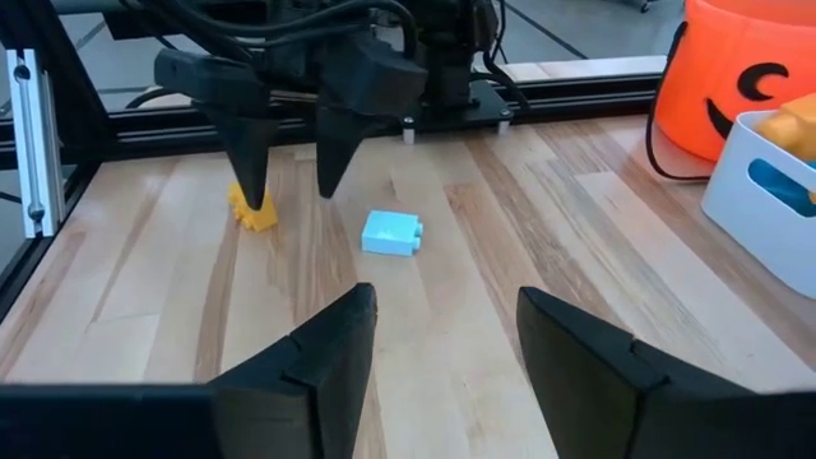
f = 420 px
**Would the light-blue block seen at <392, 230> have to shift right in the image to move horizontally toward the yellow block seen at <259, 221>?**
No

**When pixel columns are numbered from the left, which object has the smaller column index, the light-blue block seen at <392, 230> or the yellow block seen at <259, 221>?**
The yellow block

